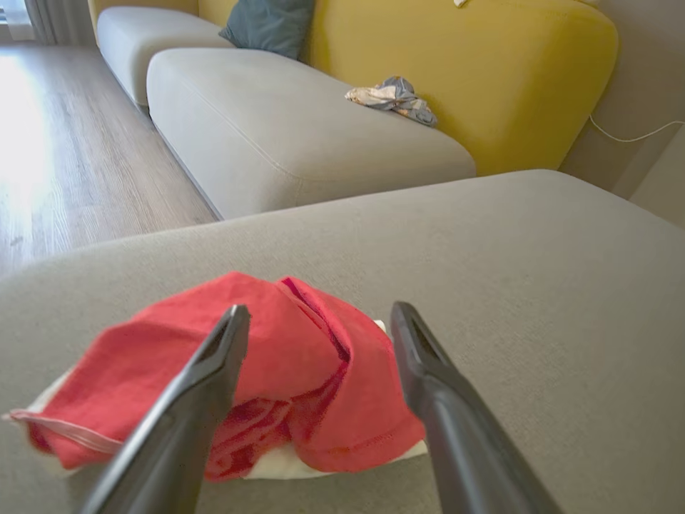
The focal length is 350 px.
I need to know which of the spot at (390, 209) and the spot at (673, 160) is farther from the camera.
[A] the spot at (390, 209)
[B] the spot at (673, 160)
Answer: B
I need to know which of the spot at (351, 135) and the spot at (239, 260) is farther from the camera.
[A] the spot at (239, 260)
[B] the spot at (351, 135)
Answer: B
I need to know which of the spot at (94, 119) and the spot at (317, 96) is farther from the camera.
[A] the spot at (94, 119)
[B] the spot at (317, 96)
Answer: A
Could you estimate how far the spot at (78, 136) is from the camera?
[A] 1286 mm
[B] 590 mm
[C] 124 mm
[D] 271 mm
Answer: A
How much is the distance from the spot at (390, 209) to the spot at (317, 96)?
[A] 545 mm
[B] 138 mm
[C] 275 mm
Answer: A
